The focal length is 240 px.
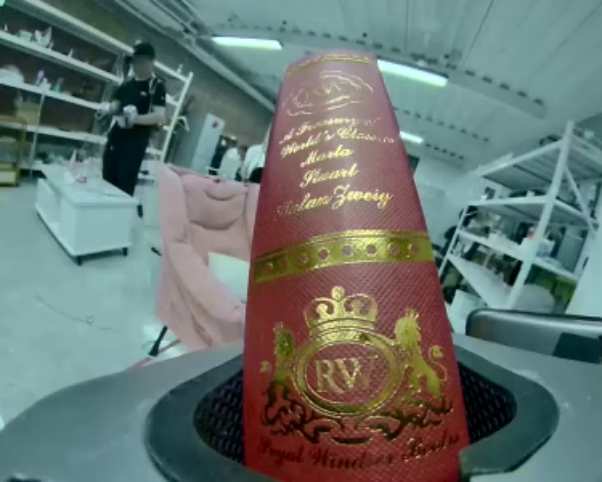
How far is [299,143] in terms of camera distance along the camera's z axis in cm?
9.3

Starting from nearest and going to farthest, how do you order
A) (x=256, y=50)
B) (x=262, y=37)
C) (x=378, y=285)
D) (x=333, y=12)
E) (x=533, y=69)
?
(x=378, y=285)
(x=533, y=69)
(x=333, y=12)
(x=262, y=37)
(x=256, y=50)

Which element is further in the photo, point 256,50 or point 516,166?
point 256,50

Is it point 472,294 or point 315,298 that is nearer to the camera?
point 315,298

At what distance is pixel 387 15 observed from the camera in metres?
1.755

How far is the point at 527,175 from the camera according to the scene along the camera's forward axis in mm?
1801

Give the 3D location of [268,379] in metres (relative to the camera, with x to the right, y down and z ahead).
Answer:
(-0.010, 0.041, 0.068)

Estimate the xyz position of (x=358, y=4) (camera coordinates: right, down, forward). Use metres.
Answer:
(0.477, -2.398, 1.761)

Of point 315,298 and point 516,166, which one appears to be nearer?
point 315,298

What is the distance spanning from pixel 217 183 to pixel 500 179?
10.301 feet

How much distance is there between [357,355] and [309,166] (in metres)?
0.064

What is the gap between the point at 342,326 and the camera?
63 mm

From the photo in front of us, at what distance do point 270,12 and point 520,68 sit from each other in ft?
10.102

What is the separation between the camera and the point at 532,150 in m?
2.853

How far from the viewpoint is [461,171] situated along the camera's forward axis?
4708mm

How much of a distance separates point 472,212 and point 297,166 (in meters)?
3.723

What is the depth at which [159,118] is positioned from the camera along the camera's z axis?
5.687 ft

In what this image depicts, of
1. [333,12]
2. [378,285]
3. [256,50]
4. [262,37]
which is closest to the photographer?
[378,285]

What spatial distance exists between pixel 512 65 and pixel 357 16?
177.6cm

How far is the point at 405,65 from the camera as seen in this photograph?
2.019m

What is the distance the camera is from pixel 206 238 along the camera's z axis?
3.484ft

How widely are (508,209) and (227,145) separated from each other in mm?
5143

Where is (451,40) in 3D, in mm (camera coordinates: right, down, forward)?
(1461, -2051, 1685)
